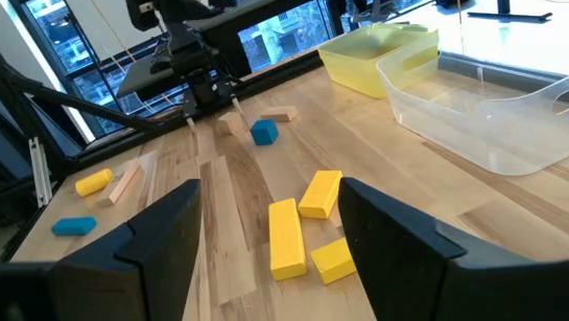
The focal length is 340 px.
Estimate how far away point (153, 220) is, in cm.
7.6
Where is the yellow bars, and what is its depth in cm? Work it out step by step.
Pixel: (285, 237)
Endpoints: (270, 241), (302, 237)
Size in the image = sqrt((302 - 270)**2 + (241 - 237)**2) = 32 px
True size ~ 3.0 cm
Depth = focal length * true size / size in the image = 340 * 3.0 / 32 = 31.9 cm
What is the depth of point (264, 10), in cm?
109.0
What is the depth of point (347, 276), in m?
0.272
